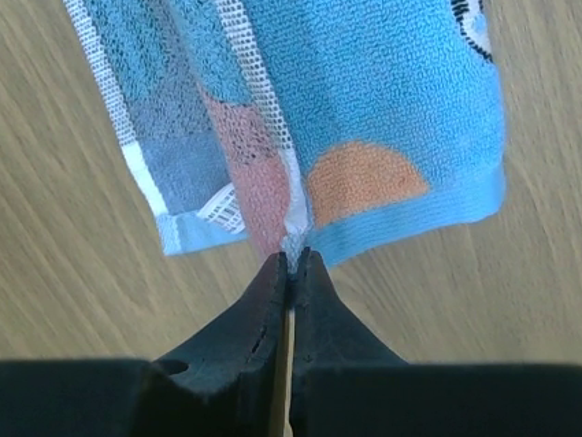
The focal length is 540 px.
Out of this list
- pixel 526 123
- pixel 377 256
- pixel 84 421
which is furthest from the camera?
pixel 377 256

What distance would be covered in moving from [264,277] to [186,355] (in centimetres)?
4.3

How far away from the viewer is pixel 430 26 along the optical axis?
0.508 feet

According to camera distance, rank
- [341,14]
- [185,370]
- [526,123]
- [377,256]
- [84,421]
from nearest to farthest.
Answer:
[84,421], [185,370], [341,14], [526,123], [377,256]

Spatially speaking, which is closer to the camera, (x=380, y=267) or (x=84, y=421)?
(x=84, y=421)

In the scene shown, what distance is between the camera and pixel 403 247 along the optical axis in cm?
20.9

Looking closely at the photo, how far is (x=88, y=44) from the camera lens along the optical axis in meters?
0.167

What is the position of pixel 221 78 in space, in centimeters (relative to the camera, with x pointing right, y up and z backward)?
(-2.0, 3.9, -15.2)

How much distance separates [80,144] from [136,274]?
5.6cm

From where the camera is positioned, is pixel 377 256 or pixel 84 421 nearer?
pixel 84 421

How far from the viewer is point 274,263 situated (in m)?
0.132

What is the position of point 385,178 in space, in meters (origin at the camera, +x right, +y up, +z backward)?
(0.030, 0.013, -0.171)

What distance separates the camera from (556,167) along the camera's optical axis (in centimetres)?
19.3

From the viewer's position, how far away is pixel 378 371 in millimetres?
34

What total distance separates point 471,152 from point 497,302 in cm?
8.0

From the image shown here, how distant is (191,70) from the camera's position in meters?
0.159

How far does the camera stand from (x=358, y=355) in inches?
3.12

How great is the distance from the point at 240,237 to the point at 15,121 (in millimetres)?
88

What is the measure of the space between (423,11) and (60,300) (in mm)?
176

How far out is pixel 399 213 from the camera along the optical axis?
17.6 cm

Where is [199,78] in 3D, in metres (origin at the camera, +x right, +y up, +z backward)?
(-0.027, 0.041, -0.157)

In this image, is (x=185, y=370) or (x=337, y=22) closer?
(x=185, y=370)

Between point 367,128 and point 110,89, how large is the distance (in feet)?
0.270
